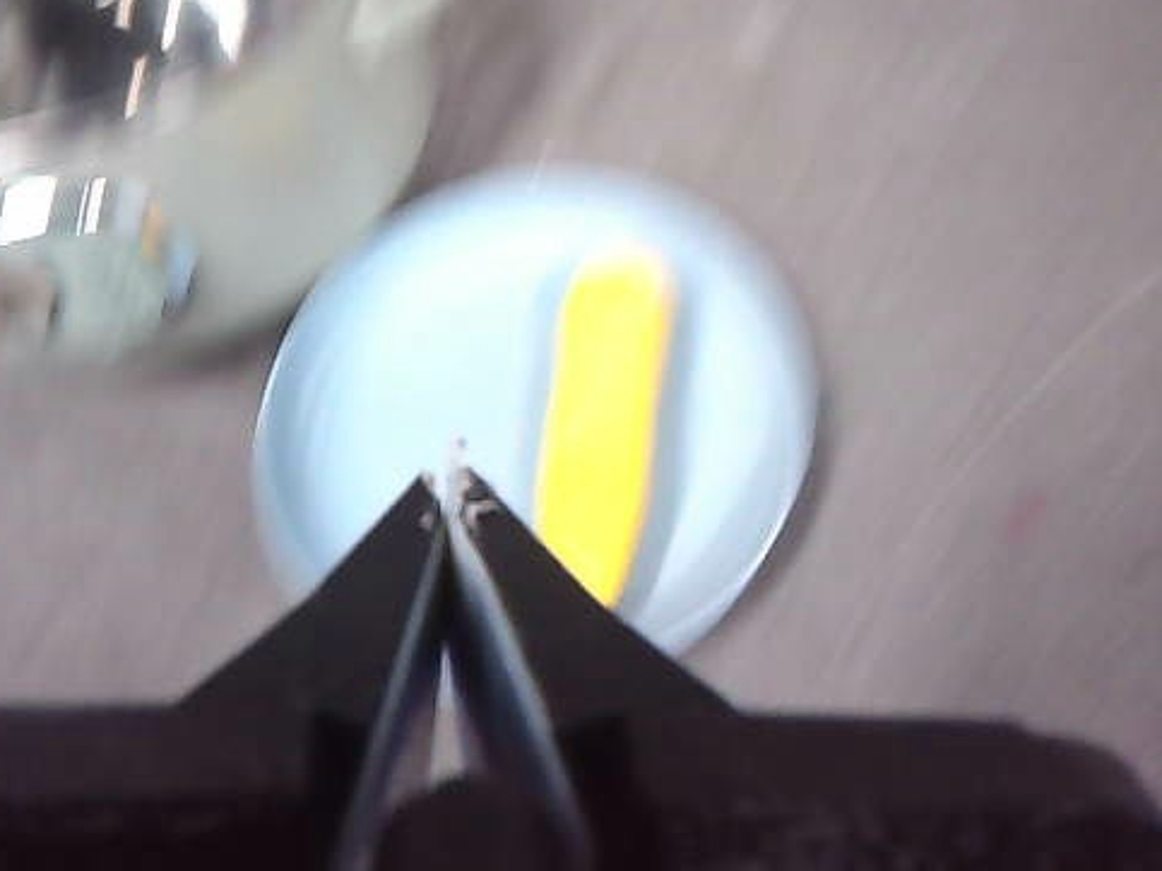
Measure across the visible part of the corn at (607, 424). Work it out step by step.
Real span ≈ 3.9 cm
Edges: (544, 415), (656, 431)
Span in the image = √((656 − 544)² + (431 − 415)²) = 113 px
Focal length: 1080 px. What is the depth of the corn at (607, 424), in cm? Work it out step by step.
Depth = focal length × real span / span in the image = 1080 × 3.9 / 113 = 37.3 cm
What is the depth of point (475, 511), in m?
0.116
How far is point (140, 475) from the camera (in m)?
0.431
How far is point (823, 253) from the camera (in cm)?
44.0
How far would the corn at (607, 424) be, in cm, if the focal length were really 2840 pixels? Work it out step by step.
Depth = focal length × real span / span in the image = 2840 × 3.9 / 113 = 98.0 cm
